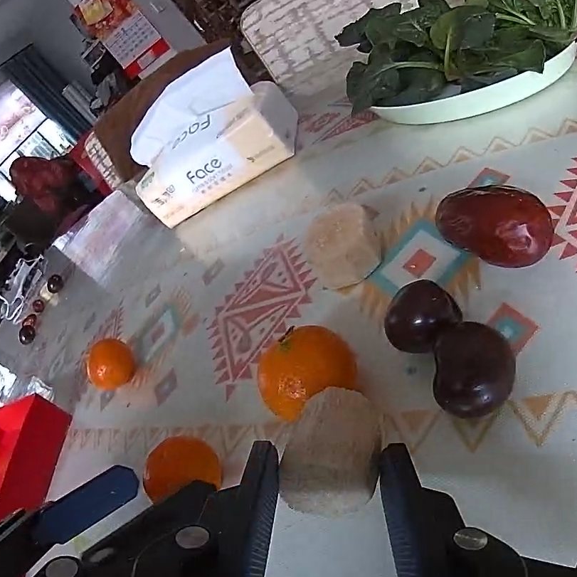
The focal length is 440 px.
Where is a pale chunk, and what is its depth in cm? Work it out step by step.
Position in the image: (329, 467)
Edges: (287, 444), (377, 459)
Span in the image = sqrt((377 - 287)^2 + (459 - 444)^2) = 91 px
Physical span: about 2.5 cm
Depth = focal length * physical span / span in the image = 440 * 2.5 / 91 = 12.1 cm
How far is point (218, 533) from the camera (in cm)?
8.0
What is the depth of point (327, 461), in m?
0.113
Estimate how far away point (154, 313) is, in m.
0.306
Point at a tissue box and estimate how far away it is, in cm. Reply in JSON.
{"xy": [245, 136], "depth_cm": 30.8}
